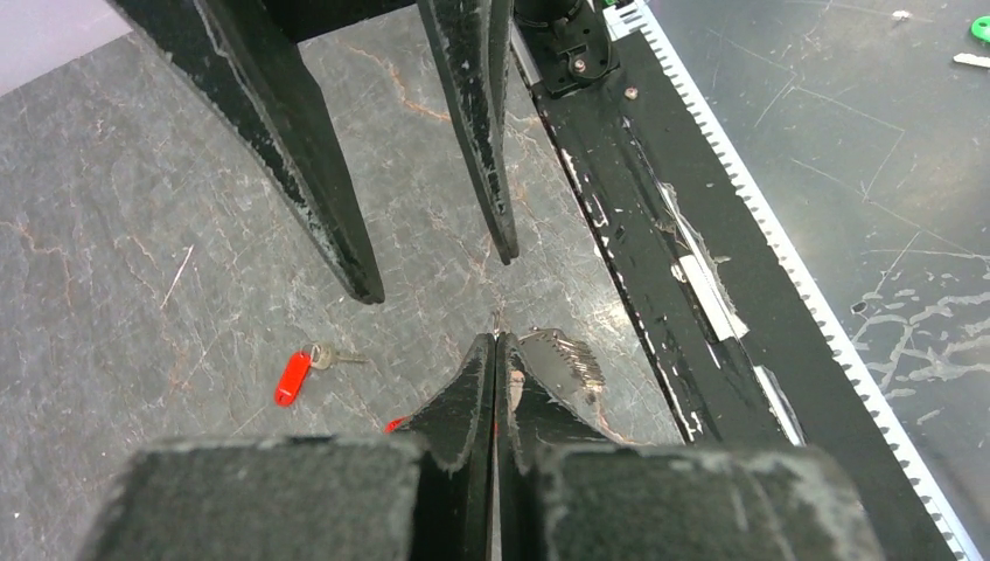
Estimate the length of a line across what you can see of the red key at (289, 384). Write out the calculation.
Physical span ≈ 4.9 cm
Opposite edges: (280, 405), (304, 352)
Span in pixels = √((304 − 280)² + (405 − 352)²) = 58 px
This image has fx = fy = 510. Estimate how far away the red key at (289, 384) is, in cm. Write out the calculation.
Distance = focal length × physical span / span in pixels = 510 × 4.9 / 58 = 43.1 cm
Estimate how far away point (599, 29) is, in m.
0.461
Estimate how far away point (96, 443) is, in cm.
46.1
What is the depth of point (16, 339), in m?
0.522
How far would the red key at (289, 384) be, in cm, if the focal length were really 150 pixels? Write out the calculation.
Distance = focal length × physical span / span in pixels = 150 × 4.9 / 58 = 12.7 cm
